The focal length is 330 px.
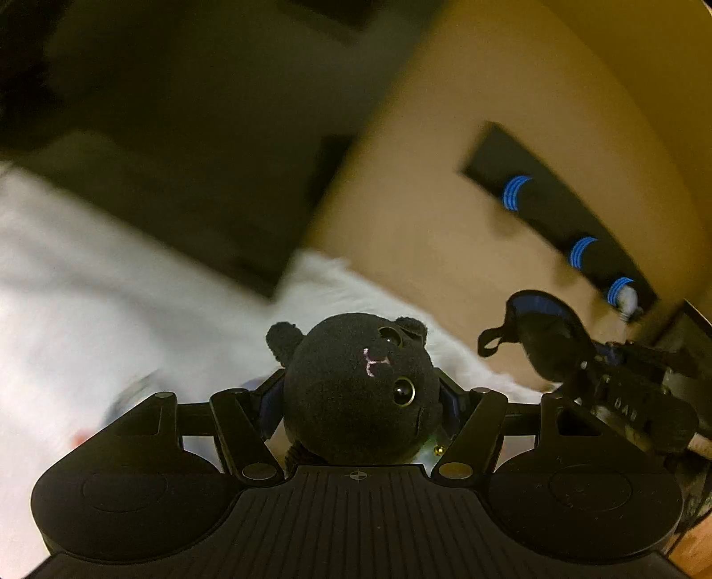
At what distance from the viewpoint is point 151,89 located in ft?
0.739

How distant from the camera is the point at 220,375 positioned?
315 mm

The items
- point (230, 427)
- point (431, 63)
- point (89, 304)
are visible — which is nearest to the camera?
point (230, 427)

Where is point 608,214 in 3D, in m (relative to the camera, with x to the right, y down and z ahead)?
(0.388, -0.124, 0.391)

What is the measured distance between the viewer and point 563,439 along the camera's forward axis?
0.063 m

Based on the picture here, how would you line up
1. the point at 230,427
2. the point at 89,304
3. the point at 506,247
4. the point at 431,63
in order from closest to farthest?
the point at 230,427 → the point at 89,304 → the point at 431,63 → the point at 506,247

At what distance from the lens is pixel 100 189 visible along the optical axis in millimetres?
270

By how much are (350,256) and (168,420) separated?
16.22 inches

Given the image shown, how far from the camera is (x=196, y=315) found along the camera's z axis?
34.9 cm

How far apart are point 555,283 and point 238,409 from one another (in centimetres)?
52.7

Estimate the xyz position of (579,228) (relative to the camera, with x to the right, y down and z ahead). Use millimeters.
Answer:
(326, -98, 401)

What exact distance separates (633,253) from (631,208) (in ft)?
0.287

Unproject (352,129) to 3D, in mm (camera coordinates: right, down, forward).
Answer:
(-3, -144, 266)

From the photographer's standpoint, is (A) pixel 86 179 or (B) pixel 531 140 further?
(B) pixel 531 140

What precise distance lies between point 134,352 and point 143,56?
28.9 centimetres

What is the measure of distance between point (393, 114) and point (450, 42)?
12.3 centimetres

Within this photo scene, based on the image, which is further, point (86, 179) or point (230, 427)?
point (86, 179)

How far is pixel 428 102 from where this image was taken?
1.150ft

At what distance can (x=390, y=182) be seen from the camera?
1.354 ft

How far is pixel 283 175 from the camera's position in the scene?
284 mm

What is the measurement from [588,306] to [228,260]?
57.2 centimetres

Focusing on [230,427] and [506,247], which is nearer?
[230,427]

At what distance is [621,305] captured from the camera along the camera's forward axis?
0.460 meters
